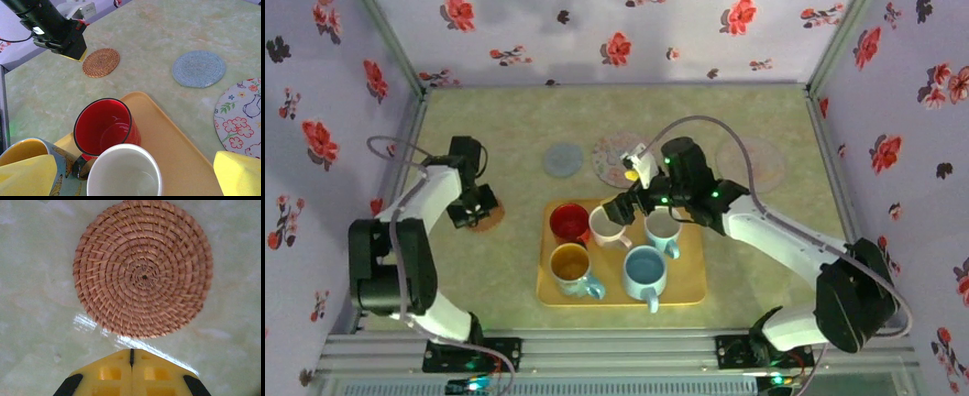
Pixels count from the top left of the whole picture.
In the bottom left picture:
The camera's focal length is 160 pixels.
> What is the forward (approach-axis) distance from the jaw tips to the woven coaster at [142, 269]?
~5.1 centimeters
